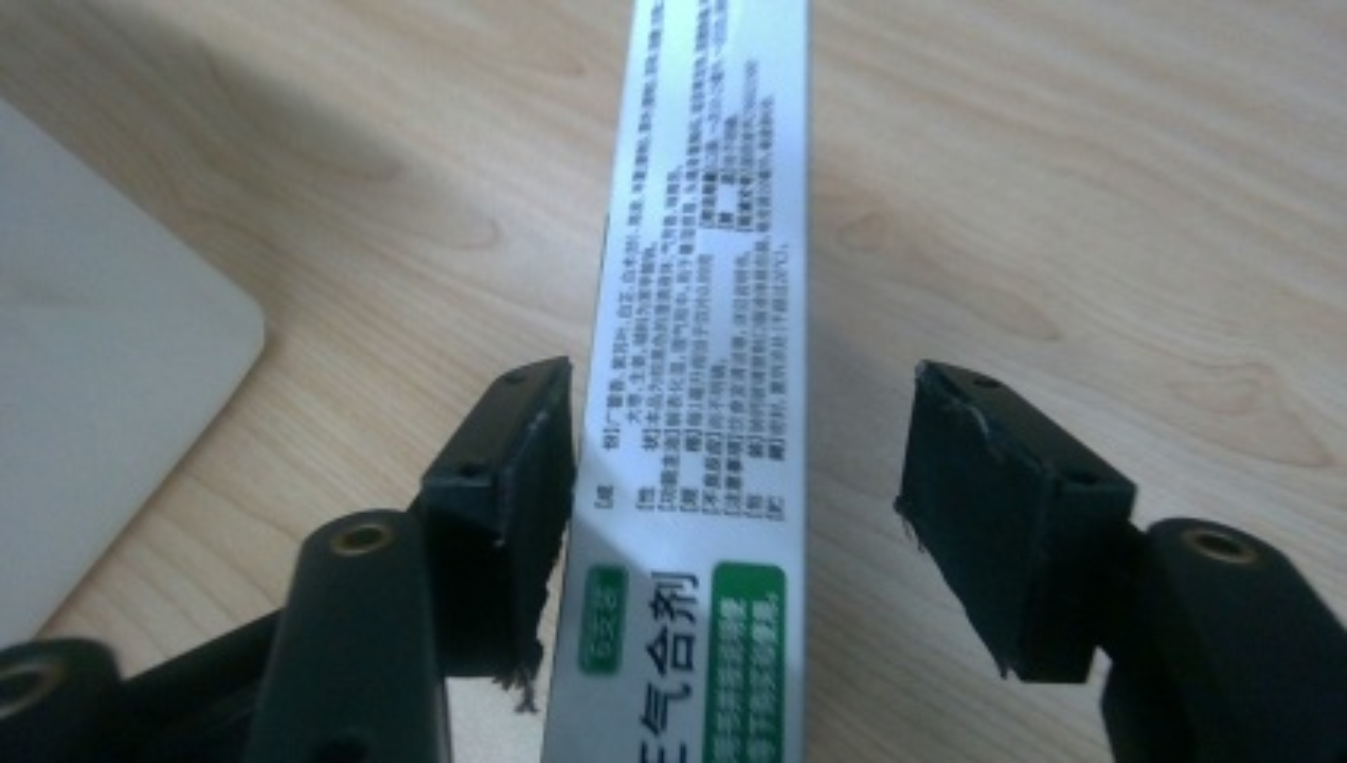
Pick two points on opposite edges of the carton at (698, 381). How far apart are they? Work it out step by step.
Real size ≈ 2.6 cm
Edges: (589, 379), (805, 384)
Size in pixels = √((805 - 589)² + (384 - 379)²) = 216 px
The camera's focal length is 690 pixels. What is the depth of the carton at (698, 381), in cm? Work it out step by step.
Depth = focal length × real size / size in pixels = 690 × 2.6 / 216 = 8.3 cm
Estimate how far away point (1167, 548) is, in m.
0.065
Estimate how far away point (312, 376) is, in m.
0.189
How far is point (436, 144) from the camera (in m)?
0.215
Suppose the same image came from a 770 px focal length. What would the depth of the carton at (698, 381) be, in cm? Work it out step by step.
Depth = focal length × real size / size in pixels = 770 × 2.6 / 216 = 9.3 cm
